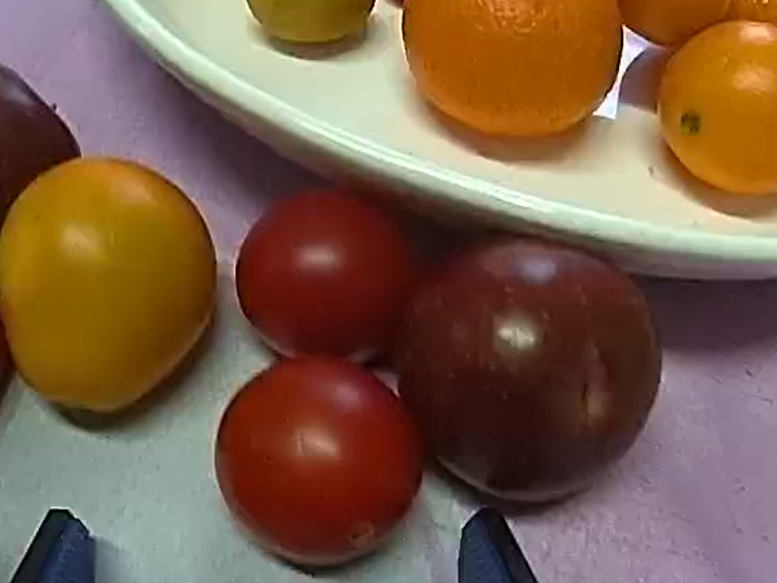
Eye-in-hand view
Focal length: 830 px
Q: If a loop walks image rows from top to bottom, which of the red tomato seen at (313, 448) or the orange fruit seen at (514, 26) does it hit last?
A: the red tomato
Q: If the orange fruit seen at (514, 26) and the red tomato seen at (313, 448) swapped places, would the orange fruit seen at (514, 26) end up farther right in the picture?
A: no
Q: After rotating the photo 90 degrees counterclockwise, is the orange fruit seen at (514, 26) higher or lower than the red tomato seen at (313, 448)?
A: higher
